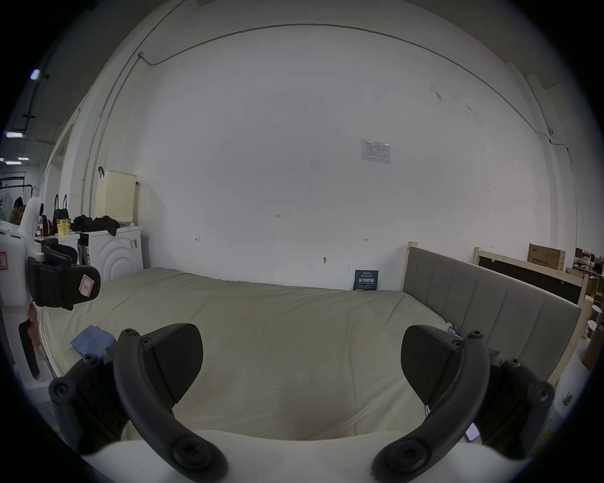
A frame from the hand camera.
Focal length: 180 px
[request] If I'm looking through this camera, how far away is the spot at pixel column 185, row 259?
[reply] 129 cm.
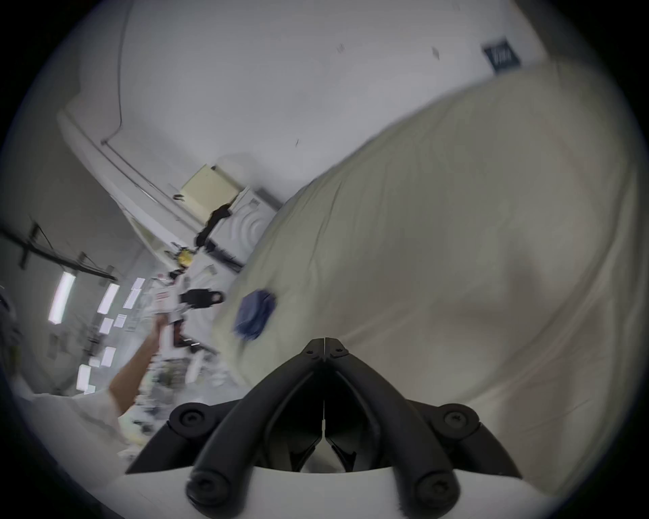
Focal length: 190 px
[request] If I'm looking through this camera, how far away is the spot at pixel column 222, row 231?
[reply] 129 cm.
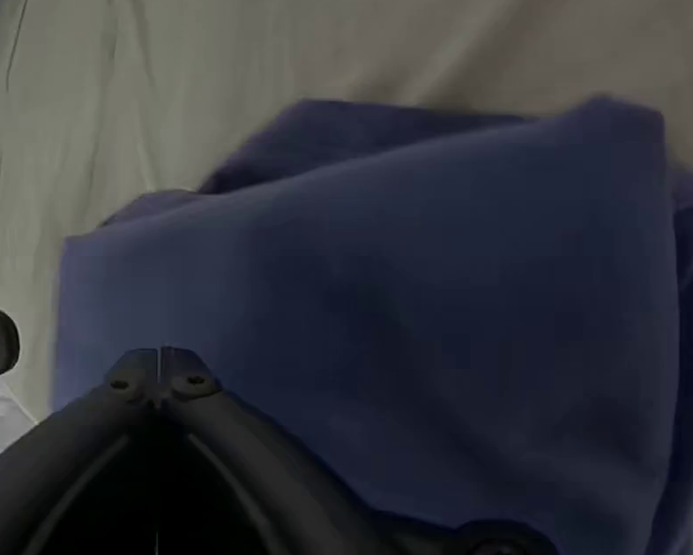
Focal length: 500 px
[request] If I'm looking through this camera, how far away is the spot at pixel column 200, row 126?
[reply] 23 cm.
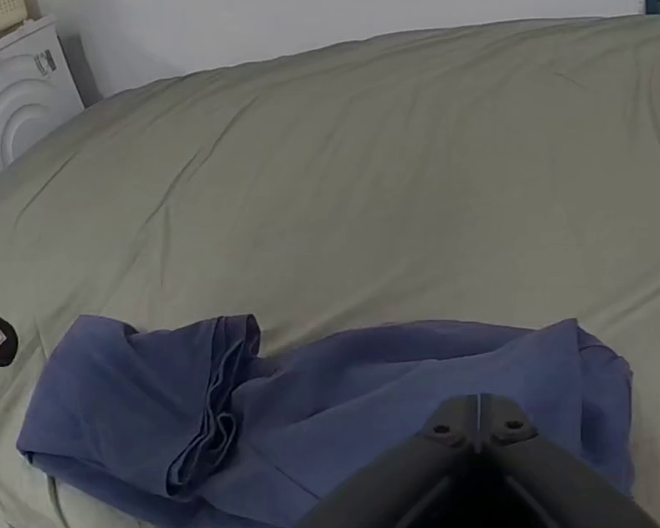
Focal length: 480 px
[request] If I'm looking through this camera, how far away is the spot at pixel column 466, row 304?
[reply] 34 cm.
